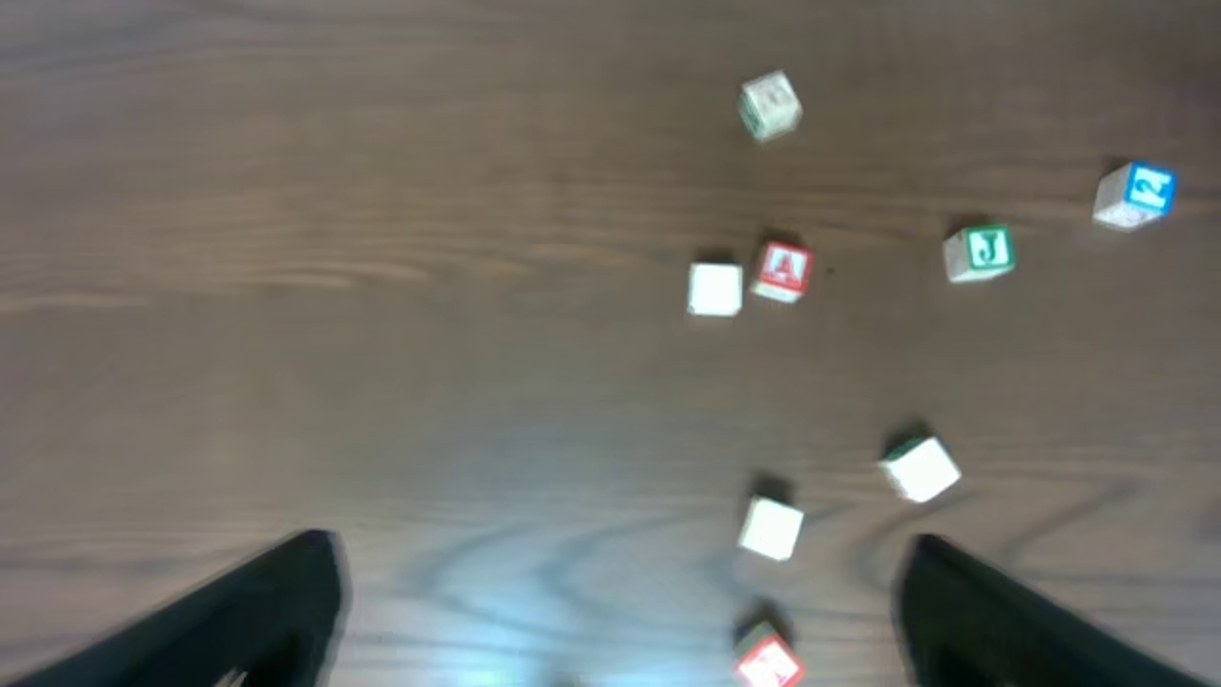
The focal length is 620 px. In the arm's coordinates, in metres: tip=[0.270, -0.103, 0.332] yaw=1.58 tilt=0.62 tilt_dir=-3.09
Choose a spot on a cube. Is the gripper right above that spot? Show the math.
Cube: pixel (981, 258)
Spot straight below the gripper: (627, 474)
Offset right in the image ≈ 0.236 m
Offset up in the image ≈ 0.144 m
Image right, in the arm's axes = (cos(yaw), sin(yaw)) = (cos(1.58), sin(1.58)) = (-0.009, 1.000)
Image up, in the arm's axes = (-sin(yaw), cos(yaw)) = (-1.000, -0.009)
Move = offset right · image right + offset up · image up = 0.236 · (-0.009, 1.000) + 0.144 · (-1.000, -0.009) = (-0.146, 0.235) m
Goal = tip + move = (0.270, -0.103) + (-0.146, 0.235) = (0.124, 0.132) m
Length of the move = √((-0.146)² + 0.235²) = 0.277 m
Lined up (within 0.02 m)? 0.277 ≥ 0.02, so no
